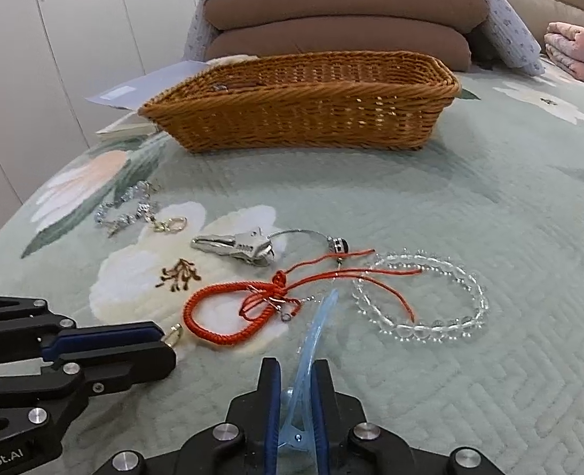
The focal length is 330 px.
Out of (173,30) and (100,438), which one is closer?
(100,438)

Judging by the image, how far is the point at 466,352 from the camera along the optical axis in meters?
0.120

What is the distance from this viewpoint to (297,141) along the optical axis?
28.0 centimetres

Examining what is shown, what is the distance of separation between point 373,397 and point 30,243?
0.339 metres

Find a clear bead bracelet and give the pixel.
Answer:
(424, 297)

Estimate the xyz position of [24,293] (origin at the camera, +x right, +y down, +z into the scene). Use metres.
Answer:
(-0.219, 0.036, 0.199)

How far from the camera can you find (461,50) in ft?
1.730

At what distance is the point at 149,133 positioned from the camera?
0.411 metres

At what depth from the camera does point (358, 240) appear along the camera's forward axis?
0.183 metres

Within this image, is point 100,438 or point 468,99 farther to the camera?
point 468,99

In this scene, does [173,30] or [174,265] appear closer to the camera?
[174,265]

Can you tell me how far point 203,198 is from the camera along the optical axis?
9.61 inches

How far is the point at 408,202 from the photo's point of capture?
0.205 meters

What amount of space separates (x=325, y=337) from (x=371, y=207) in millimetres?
99

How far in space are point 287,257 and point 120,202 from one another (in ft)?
0.603

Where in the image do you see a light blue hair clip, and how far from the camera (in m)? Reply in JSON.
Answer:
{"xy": [312, 340], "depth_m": 0.133}

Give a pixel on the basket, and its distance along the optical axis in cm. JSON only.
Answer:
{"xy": [307, 100], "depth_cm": 23.3}

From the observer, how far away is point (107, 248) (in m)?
0.219

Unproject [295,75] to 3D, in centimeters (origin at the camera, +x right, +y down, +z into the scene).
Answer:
(0.4, -20.6, 37.9)

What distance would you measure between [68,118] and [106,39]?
375mm

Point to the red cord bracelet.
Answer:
[238,311]
